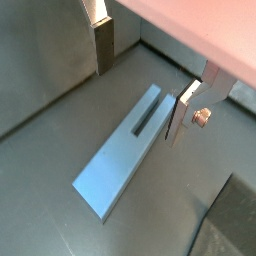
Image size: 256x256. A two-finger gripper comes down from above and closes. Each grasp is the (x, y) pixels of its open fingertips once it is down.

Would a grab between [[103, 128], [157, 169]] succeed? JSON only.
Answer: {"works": true}

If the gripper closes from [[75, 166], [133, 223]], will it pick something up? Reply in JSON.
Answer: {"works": false, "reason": "off_balance"}

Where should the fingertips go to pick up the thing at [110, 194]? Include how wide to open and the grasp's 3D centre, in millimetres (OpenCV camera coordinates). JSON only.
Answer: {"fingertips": [[113, 125], [154, 161]], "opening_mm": 62, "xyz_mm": [9, 13, 191]}

